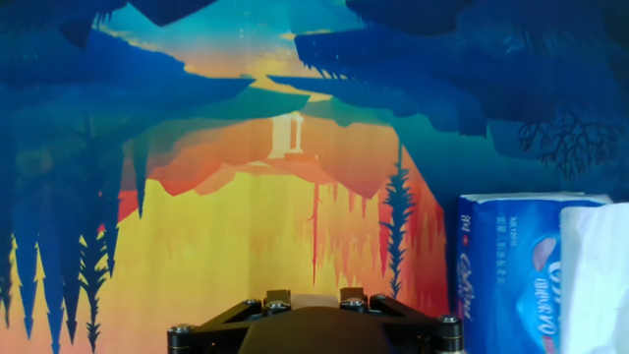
From this vantage point, how far off is the spot at pixel x=325, y=243? (Unit: cm) No need to be exact.
Depth: 31 cm.
Does the spot at pixel x=23, y=265 lie beyond 68 cm of the camera? Write 1 for yes and 0 for no.
0
Straight-line distance, the spot at pixel x=325, y=243 to the spot at pixel x=106, y=270? (Unit: cm) No need to be exact.
Straight line: 15 cm.
How far apart are the spot at pixel x=23, y=265 and the spot at pixel x=484, y=86 in real space, point to point? (Unit: cm) No need to be exact.
Around 33 cm.
Looking at this photo, what's the depth of the spot at pixel x=106, y=270? (Unit: cm) No need to be exact.
Its depth is about 30 cm.
Depth to the spot at pixel x=281, y=99, please. (Unit: cm) No need to be exact.
Somewhere near 30 cm.
Where along the depth axis is the spot at pixel x=484, y=86, counting from the camera? (Unit: cm) No need to be exact.
31 cm, roughly.
